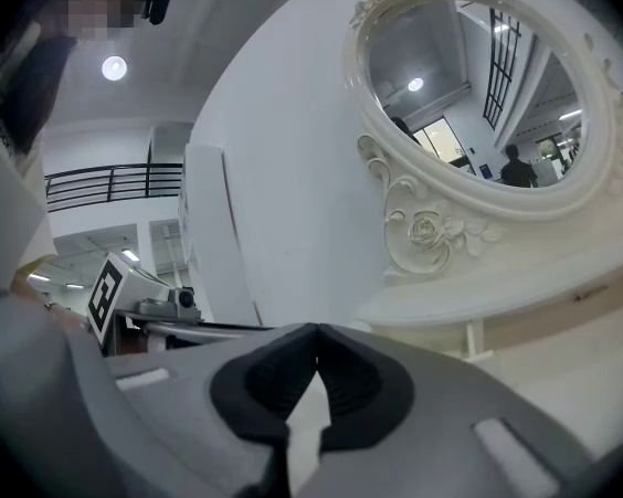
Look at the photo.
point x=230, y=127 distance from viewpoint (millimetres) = 881
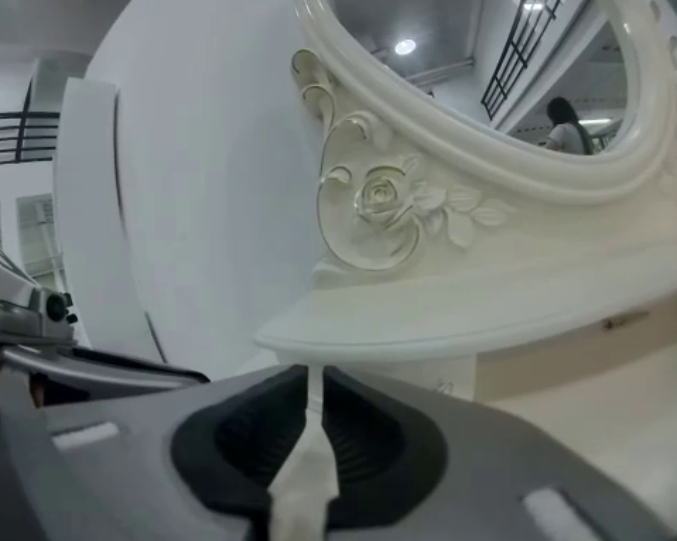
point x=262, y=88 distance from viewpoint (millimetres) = 277
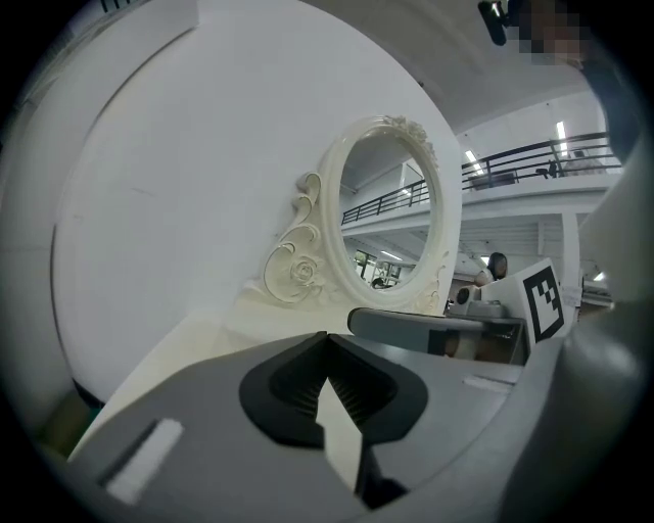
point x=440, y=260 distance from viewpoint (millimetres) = 535
